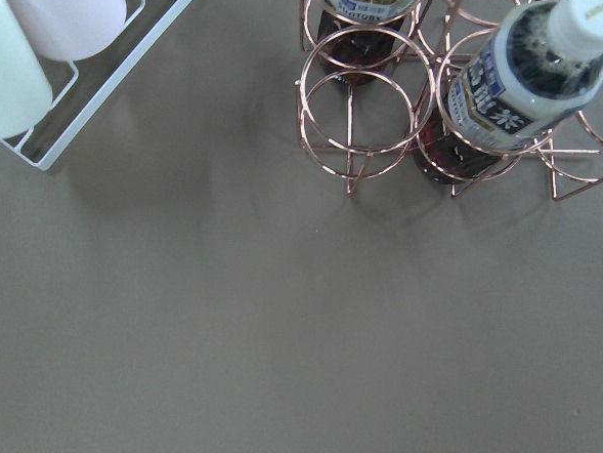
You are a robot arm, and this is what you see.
Estimate depth: the surface at (195, 152).
[1] 0.744 m
[2] 1.335 m
[3] 0.231 m
[4] 0.414 m

[4]

The surface at (455, 187) and the surface at (580, 29): which is further from the camera?
[1] the surface at (455, 187)
[2] the surface at (580, 29)

[1]

How far is the surface at (321, 155) from where the picture was taken?
[1] 0.414 m
[2] 0.638 m

[1]

Judging from the image, how far is the surface at (12, 373) from the surface at (447, 351)?
[1] 0.213 m
[2] 0.580 m
[3] 0.351 m
[4] 0.958 m

[3]

Report the point-to-point distance between the surface at (455, 187) and the surface at (195, 152).
[1] 0.069 m
[2] 0.226 m
[3] 0.125 m
[4] 0.408 m

[2]

